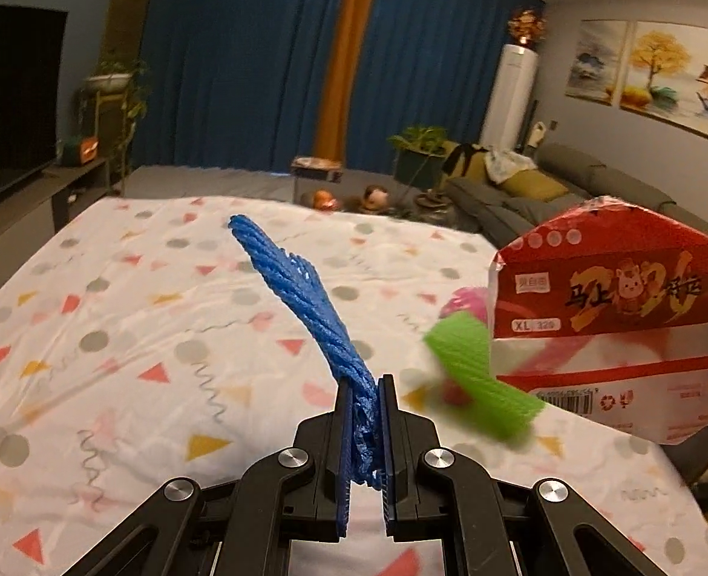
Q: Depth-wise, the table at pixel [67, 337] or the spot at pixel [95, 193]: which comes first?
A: the table at pixel [67, 337]
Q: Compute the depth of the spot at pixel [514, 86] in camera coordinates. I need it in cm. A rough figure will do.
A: 269 cm
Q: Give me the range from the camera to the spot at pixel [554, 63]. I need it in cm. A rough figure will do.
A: 254 cm
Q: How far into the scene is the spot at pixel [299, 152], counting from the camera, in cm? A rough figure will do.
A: 305 cm
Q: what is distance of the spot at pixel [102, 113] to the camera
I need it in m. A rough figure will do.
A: 1.63 m
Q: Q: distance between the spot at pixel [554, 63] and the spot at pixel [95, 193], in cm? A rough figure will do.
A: 369 cm
